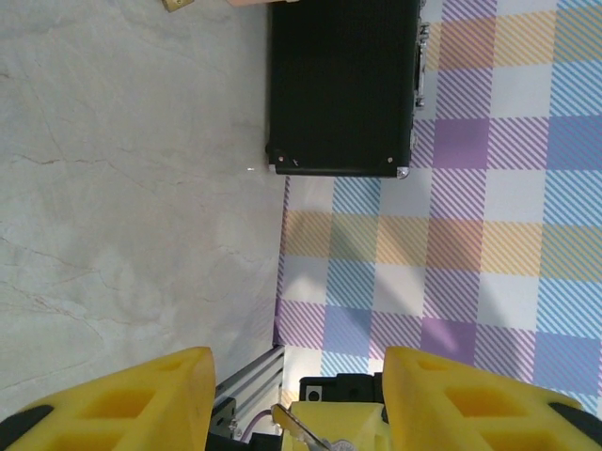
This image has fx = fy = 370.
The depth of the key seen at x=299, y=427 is 0.121 metres.
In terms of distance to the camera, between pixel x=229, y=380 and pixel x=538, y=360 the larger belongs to pixel x=538, y=360.
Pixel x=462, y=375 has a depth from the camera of 0.073 metres.
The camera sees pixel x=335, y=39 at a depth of 0.508 metres.
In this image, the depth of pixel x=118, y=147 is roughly 0.295 metres.
